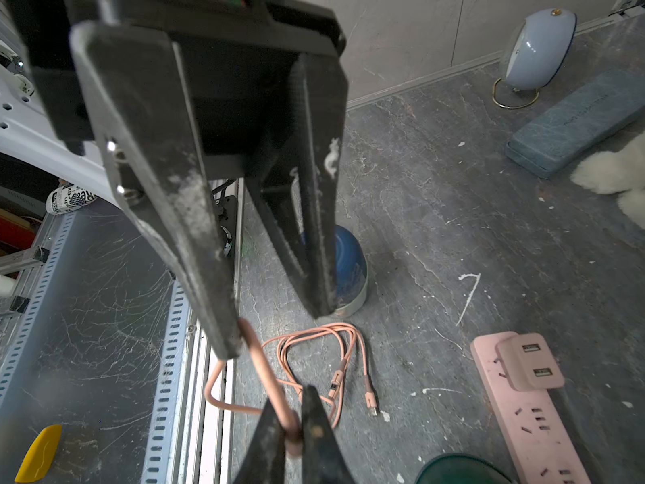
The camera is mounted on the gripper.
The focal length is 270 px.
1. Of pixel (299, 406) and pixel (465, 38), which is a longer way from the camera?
Pixel (465, 38).
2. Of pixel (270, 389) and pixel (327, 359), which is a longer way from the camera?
Pixel (327, 359).
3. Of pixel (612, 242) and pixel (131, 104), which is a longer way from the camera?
Pixel (612, 242).
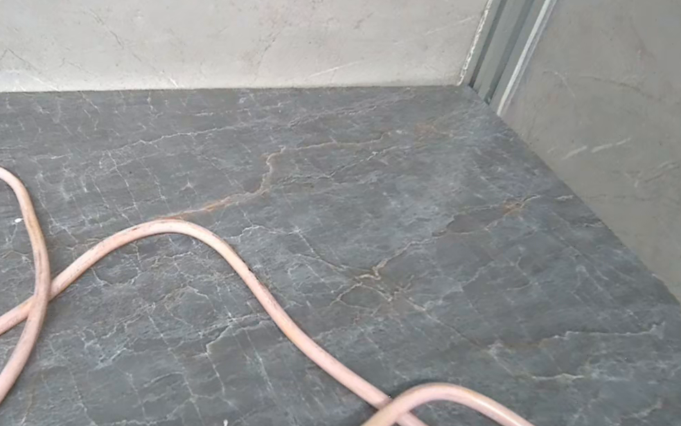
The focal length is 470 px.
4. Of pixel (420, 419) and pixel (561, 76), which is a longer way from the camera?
Pixel (561, 76).
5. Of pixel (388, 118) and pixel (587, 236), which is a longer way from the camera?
Pixel (388, 118).
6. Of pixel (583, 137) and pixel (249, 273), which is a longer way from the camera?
Pixel (583, 137).
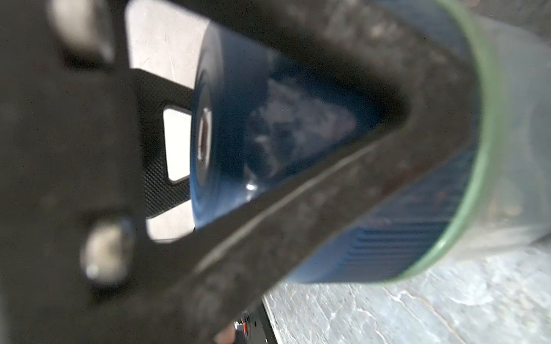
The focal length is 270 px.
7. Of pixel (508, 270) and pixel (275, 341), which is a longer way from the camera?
Pixel (275, 341).
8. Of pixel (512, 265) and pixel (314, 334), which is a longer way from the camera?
Pixel (314, 334).
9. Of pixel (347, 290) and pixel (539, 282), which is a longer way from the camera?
Pixel (347, 290).
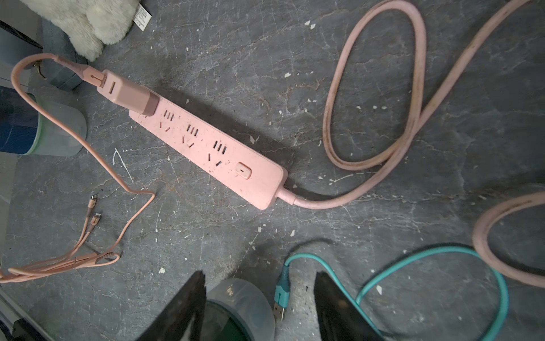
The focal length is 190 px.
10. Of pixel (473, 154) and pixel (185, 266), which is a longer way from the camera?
Pixel (185, 266).
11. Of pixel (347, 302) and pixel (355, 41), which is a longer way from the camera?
Pixel (355, 41).
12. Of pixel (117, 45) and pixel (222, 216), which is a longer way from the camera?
Pixel (117, 45).
